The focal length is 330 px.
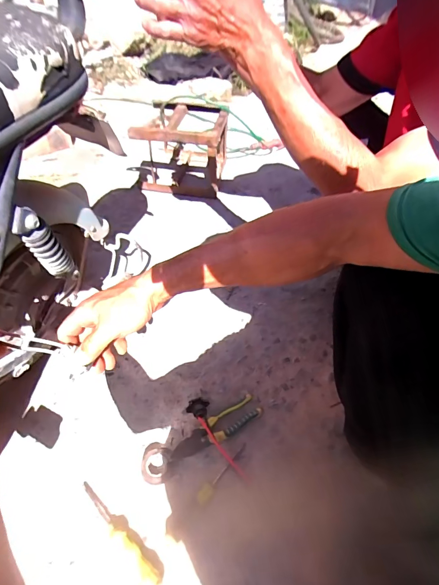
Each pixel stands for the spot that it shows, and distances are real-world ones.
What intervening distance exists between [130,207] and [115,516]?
3.011 ft

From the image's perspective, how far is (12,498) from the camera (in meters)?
0.55

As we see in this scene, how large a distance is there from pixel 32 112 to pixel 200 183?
904 millimetres

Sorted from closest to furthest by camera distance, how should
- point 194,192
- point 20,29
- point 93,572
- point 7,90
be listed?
point 7,90 < point 20,29 < point 93,572 < point 194,192

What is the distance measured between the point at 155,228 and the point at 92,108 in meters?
0.90

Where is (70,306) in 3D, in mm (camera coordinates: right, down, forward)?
(-275, 27, 612)

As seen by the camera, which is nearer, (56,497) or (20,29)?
(20,29)

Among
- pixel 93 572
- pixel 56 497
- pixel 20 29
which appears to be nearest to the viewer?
pixel 20 29

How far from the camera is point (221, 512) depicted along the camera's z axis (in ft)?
1.80

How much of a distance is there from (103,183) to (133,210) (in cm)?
26.3

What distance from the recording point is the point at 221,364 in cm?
73.4

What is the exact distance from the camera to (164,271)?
385mm

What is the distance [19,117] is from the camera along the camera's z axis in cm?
36.7

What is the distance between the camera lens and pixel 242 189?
1.24 metres

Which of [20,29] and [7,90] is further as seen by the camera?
[20,29]

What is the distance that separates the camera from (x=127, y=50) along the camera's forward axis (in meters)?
2.12

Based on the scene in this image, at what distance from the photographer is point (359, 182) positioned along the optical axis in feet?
1.44

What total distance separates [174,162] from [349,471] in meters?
1.25

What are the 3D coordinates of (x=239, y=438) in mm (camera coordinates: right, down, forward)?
(38, 278, 617)

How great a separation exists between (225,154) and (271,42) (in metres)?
1.01

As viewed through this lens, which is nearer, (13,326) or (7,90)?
(7,90)

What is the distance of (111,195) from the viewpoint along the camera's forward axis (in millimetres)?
1191

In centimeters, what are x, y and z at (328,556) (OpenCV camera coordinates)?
(18.1, 43.8, 53.1)
